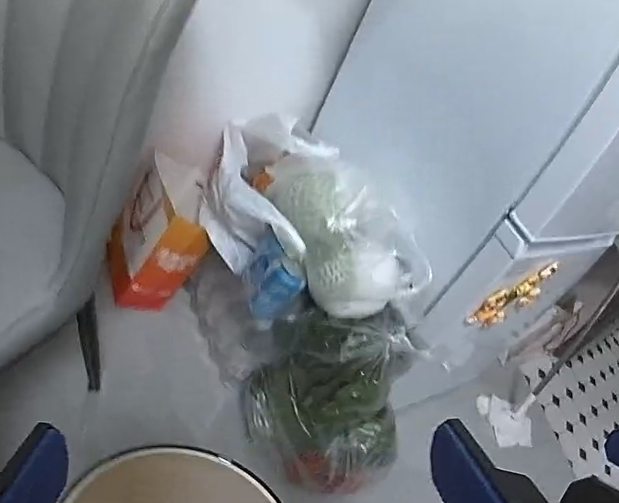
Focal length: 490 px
Is the orange carton located at (158, 261) at less than 200 centimeters from the camera? (yes/no) -> Yes.
Which would the camera see as farther away: the pale fridge located at (564, 61) or the spot at (344, 317)? -> The spot at (344, 317).
What's the range from the camera to the spot at (85, 387) in cm? A rough figure will do. -> 84 centimeters.
Tell me how far into the scene the spot at (425, 306) sits, measured from the camera. Measure in cm. A rough figure will do. -> 83 centimeters.
is the spot at (513, 130) nearer to camera compared to the spot at (109, 384)
(yes/no) -> Yes.
Which of the two, the spot at (186, 253) or the spot at (467, 40), is further from the camera? -> The spot at (186, 253).
Judging from the image, how far is the pale fridge located at (564, 61) from the orange carton located at (158, 261) in cm? A rough figure will do. -> 78 centimeters.
